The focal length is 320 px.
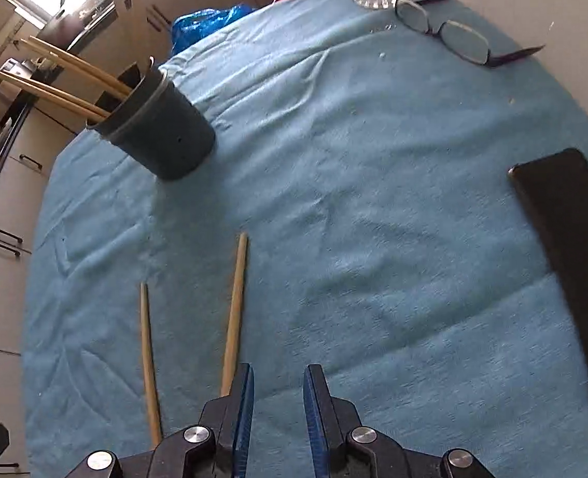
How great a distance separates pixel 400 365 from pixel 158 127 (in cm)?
24.9

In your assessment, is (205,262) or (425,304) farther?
(205,262)

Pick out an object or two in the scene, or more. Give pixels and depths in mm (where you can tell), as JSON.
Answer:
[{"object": "dark perforated holder", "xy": [164, 132], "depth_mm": 245}, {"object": "black phone", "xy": [587, 274]}]

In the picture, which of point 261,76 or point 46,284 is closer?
point 261,76

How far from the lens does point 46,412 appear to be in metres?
0.249

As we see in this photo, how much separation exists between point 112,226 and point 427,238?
0.306 metres

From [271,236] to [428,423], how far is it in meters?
0.157

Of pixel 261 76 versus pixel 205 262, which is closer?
pixel 205 262

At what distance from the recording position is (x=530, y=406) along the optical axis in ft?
0.387

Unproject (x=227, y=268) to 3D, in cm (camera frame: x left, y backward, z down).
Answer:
(4.8, -22.6, 2.1)

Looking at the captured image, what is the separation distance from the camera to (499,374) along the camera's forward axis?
0.134m

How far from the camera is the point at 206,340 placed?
209mm

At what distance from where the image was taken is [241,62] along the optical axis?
34.4 cm

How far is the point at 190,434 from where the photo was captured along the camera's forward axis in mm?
68

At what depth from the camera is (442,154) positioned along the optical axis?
0.200 meters

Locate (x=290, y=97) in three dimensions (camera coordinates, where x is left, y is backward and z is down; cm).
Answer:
(0.2, -27.7, -13.3)

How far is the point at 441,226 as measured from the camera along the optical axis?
181mm

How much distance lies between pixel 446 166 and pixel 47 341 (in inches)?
17.69
